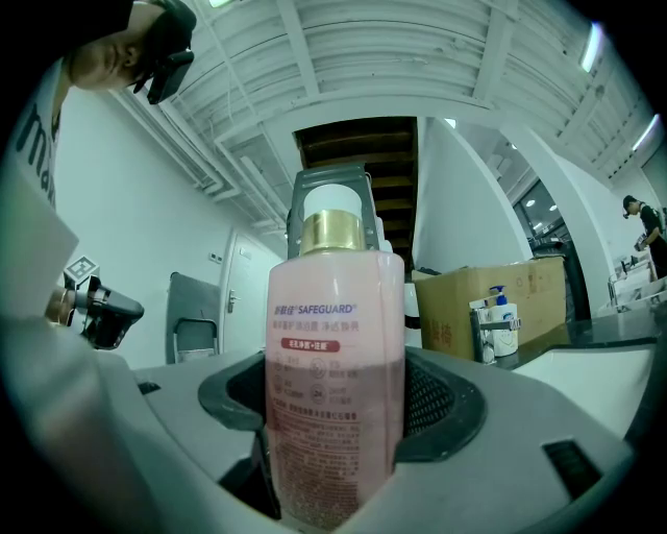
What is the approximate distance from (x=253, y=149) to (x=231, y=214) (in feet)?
3.542

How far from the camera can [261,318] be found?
2.644m

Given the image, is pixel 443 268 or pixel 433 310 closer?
pixel 433 310

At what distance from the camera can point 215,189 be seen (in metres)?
1.579

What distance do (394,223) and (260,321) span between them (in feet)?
8.923

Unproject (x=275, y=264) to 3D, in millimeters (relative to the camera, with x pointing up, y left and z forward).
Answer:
(89, 1355, 3392)

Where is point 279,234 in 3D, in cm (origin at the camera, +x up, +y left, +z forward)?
(73.7, 121.3, 323.8)

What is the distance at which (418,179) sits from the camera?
159.2cm

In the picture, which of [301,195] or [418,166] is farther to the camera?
[418,166]

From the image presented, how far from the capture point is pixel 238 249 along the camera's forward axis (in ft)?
7.377

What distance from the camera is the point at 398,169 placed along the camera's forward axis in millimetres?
1576

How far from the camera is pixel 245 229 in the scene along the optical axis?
2448 millimetres

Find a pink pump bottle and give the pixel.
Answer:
(334,386)

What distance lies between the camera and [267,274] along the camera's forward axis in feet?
9.943

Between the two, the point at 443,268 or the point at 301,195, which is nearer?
the point at 301,195

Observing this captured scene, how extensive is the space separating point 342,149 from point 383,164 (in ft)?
1.558

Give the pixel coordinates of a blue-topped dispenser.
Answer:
[499,318]

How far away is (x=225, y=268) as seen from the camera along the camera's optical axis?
77.29 inches

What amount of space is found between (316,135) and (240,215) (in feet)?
5.720
